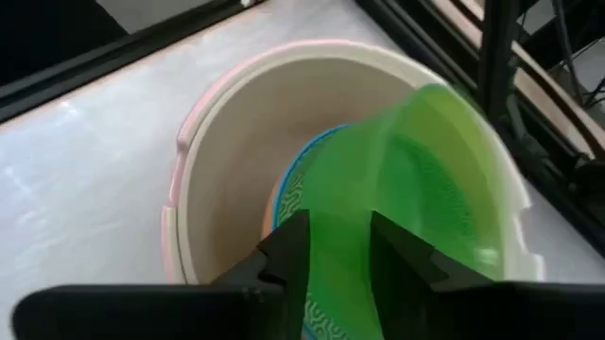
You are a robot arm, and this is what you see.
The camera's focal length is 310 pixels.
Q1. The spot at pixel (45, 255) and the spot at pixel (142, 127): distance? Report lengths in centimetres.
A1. Looks like 10.0 cm.

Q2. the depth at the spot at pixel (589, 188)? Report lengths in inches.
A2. Close to 12.4 in.

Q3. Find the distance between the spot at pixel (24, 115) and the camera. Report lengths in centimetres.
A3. It's about 20.3 cm away.

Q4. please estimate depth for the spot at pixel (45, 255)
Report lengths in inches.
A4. 7.0 in or so.

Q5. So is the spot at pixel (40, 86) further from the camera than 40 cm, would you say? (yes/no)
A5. No

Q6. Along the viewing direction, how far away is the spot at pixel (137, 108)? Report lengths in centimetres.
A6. 23.1 cm.

